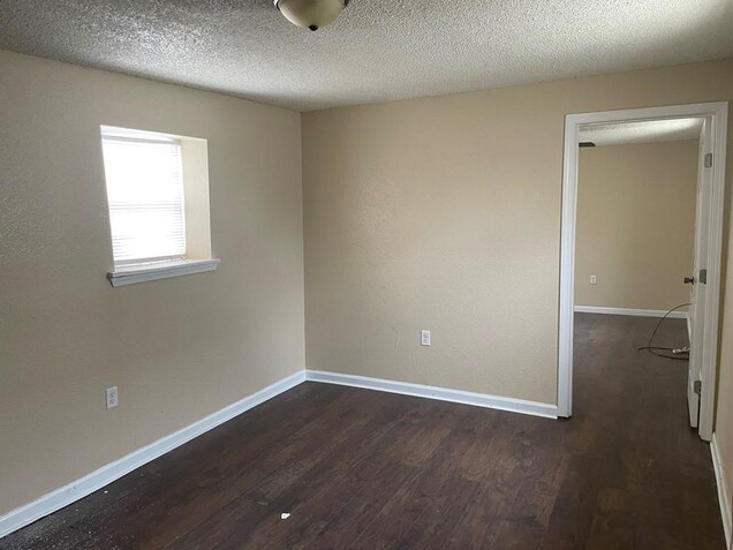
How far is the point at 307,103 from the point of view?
12.7 feet

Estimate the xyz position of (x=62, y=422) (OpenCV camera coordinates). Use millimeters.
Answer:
(-1523, 740, 2635)

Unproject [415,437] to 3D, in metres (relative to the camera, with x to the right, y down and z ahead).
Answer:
(0.31, 1.03, 3.33)

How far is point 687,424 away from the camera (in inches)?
135

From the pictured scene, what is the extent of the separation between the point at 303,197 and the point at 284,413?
1737 mm

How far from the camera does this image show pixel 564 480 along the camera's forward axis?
2.78 metres

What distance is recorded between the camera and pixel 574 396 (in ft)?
13.2

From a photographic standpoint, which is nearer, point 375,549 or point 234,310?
point 375,549

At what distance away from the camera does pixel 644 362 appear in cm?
486

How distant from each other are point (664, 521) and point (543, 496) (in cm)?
53

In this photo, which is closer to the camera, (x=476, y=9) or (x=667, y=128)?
(x=476, y=9)

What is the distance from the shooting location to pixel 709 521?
2.37 m

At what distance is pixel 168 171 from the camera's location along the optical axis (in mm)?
3347

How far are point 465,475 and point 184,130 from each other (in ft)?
8.55

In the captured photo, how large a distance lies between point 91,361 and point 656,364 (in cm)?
458

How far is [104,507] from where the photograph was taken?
259cm

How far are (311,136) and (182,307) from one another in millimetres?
1789

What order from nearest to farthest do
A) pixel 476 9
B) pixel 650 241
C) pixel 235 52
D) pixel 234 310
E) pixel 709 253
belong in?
pixel 476 9 → pixel 235 52 → pixel 709 253 → pixel 234 310 → pixel 650 241

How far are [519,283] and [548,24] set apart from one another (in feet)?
5.88

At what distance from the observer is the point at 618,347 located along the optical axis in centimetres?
537

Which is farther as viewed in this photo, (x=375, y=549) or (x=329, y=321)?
(x=329, y=321)

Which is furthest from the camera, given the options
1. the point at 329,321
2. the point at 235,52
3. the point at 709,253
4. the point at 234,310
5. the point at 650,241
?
the point at 650,241

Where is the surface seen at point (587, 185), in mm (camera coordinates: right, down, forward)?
(3000, -1222, 7139)
